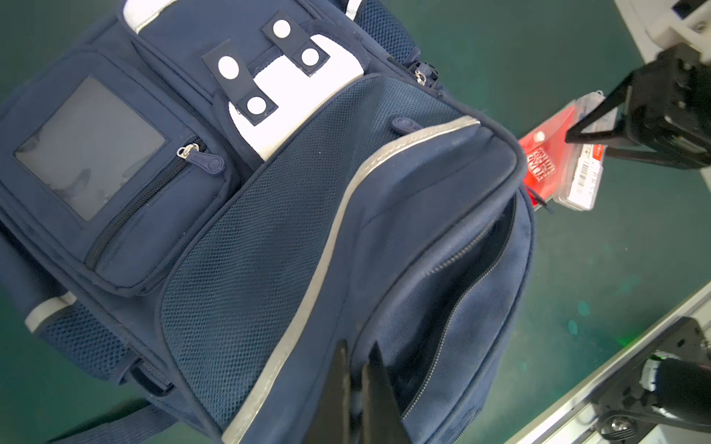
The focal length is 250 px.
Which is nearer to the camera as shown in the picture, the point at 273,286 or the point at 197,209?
the point at 273,286

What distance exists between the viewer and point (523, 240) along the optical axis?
0.389 ft

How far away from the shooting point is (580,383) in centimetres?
30.6

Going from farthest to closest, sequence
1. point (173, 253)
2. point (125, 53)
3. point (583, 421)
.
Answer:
point (583, 421)
point (125, 53)
point (173, 253)

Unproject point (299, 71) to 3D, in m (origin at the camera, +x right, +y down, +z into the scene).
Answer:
(-0.042, -0.109, 0.200)

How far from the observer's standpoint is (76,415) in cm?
22.3

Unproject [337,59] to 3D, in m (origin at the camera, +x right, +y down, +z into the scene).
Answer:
(-0.012, -0.120, 0.202)

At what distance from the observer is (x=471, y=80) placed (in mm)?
323

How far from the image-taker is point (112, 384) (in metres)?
0.23

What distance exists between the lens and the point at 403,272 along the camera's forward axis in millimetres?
90

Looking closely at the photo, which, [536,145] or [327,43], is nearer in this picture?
[327,43]

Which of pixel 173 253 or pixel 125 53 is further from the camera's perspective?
pixel 125 53

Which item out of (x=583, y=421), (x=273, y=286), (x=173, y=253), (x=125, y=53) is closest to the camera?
(x=273, y=286)

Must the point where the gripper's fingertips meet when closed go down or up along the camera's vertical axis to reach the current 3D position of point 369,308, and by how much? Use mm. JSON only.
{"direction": "up", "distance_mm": 21}

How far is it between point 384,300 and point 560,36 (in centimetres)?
48.3

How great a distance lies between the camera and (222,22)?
203mm

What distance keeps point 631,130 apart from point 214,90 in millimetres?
367

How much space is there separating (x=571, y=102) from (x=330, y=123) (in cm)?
36.8

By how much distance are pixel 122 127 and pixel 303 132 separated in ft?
0.47

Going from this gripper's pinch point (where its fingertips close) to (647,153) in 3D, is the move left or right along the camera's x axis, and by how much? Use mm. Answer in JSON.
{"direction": "right", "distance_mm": 266}

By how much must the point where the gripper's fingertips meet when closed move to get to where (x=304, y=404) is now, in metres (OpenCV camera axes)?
(-0.020, 0.024, 0.013)

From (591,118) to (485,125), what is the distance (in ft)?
0.83

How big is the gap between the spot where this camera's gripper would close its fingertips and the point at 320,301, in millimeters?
37

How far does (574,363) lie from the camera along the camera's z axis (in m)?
0.31

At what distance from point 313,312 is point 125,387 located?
0.24 metres

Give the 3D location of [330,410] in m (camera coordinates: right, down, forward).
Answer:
(-0.005, 0.045, 0.062)

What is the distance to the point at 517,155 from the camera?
0.359ft
